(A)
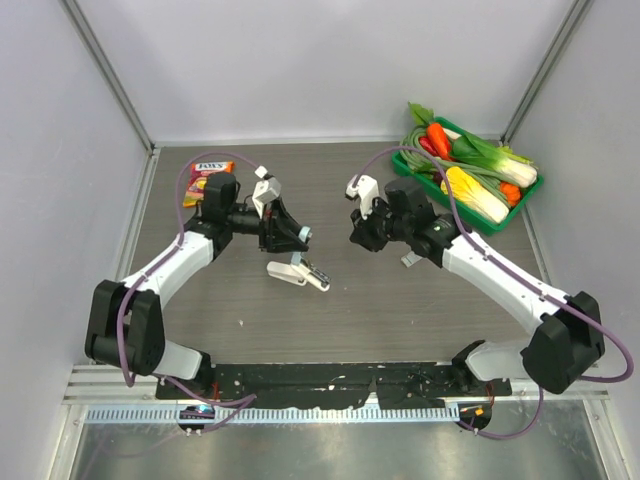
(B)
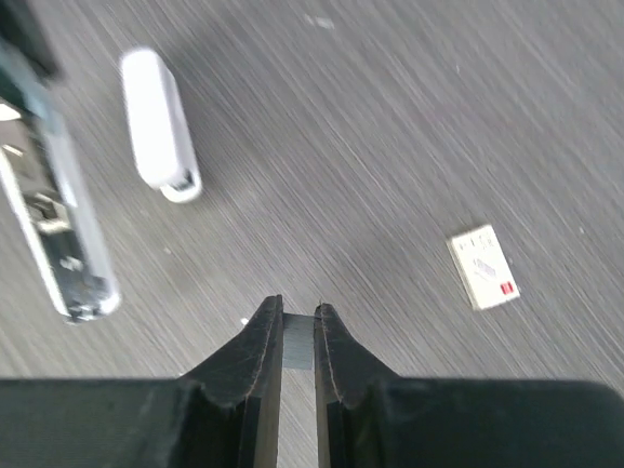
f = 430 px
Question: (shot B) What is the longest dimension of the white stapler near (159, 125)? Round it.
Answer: Roughly 11 centimeters

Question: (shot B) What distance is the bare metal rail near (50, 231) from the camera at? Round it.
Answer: Roughly 18 centimeters

